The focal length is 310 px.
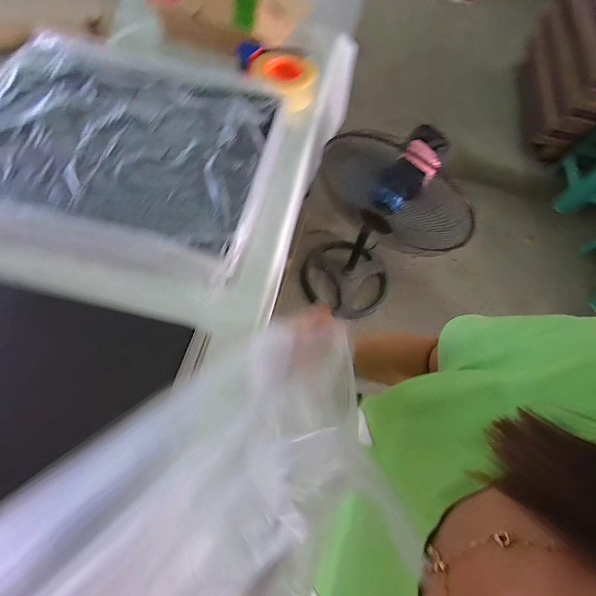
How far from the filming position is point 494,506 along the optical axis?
0.159 m

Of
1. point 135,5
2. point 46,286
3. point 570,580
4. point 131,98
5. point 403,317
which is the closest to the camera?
point 570,580

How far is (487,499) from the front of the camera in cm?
16.3

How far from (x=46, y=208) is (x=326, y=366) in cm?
50.4

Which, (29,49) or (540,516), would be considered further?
(29,49)

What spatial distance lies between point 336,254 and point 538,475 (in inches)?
53.75

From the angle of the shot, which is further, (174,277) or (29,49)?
(29,49)

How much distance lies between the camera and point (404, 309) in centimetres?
151.2

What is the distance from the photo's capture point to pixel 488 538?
15.4 centimetres

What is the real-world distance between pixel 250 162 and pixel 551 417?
1.723 feet

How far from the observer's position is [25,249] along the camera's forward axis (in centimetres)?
44.0

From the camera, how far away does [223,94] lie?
574mm

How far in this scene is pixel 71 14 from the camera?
73.6cm

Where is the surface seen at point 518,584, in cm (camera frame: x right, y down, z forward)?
(9.9, 12.8, 13.9)

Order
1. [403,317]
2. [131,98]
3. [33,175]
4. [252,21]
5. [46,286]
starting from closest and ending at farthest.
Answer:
1. [46,286]
2. [33,175]
3. [131,98]
4. [252,21]
5. [403,317]

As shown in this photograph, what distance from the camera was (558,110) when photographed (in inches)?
78.36

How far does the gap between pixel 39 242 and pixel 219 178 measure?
0.905ft

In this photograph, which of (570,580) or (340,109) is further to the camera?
(340,109)

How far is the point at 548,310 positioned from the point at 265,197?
1878 mm

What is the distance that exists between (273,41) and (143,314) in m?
0.649

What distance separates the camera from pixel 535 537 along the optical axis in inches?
5.60

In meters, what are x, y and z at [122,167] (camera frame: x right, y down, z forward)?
(-0.287, -0.213, 0.504)

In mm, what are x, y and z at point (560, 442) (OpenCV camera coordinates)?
(132, 73, 156)
